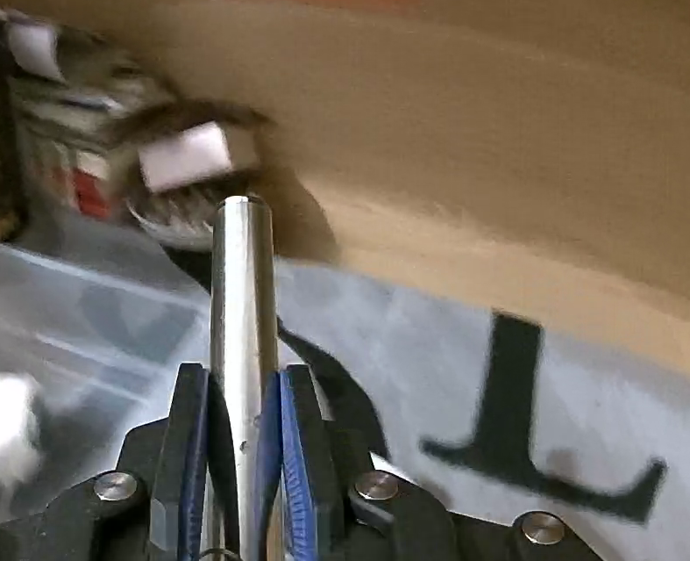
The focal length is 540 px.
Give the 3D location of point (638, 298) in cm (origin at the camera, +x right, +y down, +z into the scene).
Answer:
(26.1, 1.9, 42.8)

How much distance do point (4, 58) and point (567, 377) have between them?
45.8 cm

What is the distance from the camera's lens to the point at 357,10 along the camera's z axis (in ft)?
1.21

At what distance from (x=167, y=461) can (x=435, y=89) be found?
0.36 m

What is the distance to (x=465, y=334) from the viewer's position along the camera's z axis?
393 mm

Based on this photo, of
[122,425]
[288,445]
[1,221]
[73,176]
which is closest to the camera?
[288,445]

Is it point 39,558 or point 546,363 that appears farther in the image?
point 546,363

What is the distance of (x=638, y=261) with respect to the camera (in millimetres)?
411

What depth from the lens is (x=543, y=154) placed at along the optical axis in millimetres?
392

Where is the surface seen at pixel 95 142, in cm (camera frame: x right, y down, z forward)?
(-17.9, -10.0, 35.5)

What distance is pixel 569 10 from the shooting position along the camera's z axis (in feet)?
1.08

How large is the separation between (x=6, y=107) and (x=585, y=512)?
0.46 m

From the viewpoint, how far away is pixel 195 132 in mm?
380

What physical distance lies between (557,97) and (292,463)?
36.0 centimetres

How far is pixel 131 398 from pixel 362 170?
254 mm

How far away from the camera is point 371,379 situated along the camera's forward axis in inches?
13.77

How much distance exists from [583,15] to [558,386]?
0.26 metres

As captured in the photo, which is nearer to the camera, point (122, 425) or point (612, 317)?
point (122, 425)

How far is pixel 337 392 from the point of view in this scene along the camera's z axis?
1.107ft

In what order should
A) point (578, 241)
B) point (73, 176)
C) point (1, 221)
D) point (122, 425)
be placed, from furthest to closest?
point (578, 241), point (73, 176), point (1, 221), point (122, 425)

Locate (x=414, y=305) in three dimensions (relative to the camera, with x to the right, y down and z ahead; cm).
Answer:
(5.3, 1.9, 41.1)

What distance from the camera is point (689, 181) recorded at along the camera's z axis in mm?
364

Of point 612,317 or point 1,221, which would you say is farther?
point 612,317
